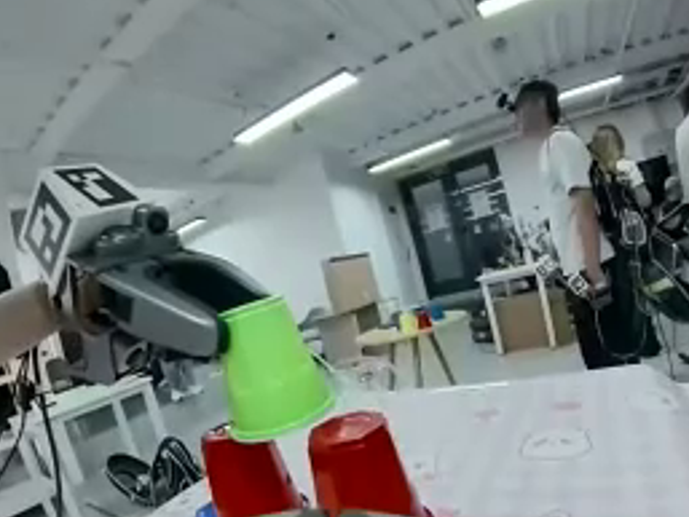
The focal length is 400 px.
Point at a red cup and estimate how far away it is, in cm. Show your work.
Pixel: (250, 483)
Edges: (207, 481), (283, 462)
Span in the image = sqrt((283 - 207)^2 + (481 - 462)^2) = 78 px
Real span: about 5.5 cm
Distance from the camera = focal length * real span / span in the image = 400 * 5.5 / 78 = 28.2 cm
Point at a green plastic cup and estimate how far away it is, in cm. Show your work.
Pixel: (274, 384)
Edges: (240, 305), (288, 430)
Span in the image = sqrt((288 - 240)^2 + (430 - 305)^2) = 134 px
Real span: about 7.8 cm
Distance from the camera = focal length * real span / span in the image = 400 * 7.8 / 134 = 23.3 cm
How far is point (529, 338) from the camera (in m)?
3.53
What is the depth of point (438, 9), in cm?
265.4
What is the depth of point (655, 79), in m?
4.07
